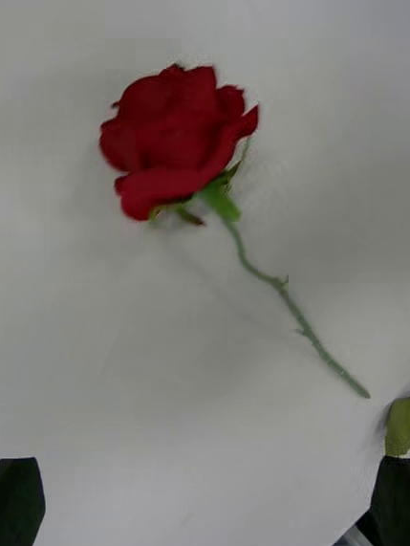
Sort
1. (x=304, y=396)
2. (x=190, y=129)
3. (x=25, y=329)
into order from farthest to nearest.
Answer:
(x=304, y=396) → (x=25, y=329) → (x=190, y=129)

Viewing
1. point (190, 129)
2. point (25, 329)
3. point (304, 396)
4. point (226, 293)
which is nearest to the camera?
point (190, 129)

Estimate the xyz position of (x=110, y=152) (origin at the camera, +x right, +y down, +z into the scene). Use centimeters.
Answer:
(-5.3, -6.8, 21.3)

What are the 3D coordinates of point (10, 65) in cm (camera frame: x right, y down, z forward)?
(-11.1, -11.8, 21.6)

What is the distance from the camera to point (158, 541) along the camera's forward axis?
289mm

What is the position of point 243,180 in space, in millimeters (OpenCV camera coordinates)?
(27, -66, 270)

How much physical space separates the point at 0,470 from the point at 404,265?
33.5 cm

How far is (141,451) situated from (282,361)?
0.129m

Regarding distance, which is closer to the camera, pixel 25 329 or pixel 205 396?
pixel 25 329

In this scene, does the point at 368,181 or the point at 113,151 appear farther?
the point at 368,181

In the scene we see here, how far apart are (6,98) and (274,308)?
0.225 meters

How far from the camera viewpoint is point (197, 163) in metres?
0.197

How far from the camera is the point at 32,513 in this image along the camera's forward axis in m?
0.103

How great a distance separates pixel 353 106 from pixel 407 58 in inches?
2.60

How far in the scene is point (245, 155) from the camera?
0.857 feet

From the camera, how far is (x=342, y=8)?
0.911 ft

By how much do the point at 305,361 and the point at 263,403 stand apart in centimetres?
4.9

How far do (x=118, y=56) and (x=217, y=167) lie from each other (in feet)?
0.331

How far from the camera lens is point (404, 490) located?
8.9 cm

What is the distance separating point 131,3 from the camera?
0.761 feet

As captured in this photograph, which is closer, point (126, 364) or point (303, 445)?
point (126, 364)

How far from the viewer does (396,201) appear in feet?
1.044

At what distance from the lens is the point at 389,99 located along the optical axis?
302 millimetres
